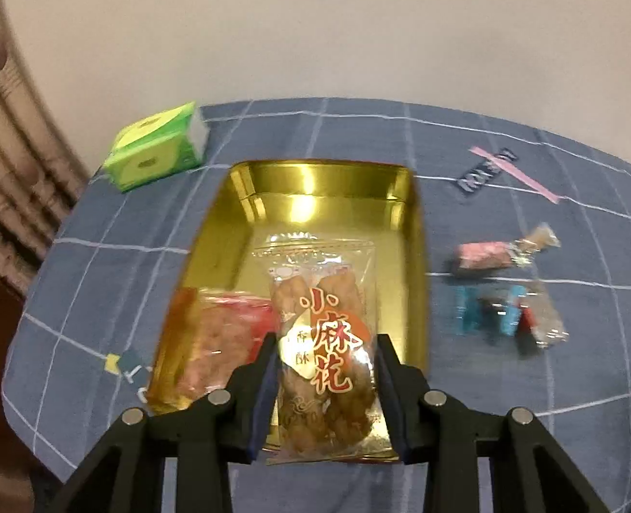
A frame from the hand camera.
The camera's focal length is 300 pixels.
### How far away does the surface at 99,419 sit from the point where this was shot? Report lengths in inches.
~7.4 inches

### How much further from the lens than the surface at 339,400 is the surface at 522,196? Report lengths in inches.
~7.5 inches

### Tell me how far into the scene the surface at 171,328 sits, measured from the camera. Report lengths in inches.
~7.5 inches

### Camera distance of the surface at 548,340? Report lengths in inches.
~6.8 inches

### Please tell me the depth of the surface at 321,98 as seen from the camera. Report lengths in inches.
~16.7 inches

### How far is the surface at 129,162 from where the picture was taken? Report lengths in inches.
~12.6 inches

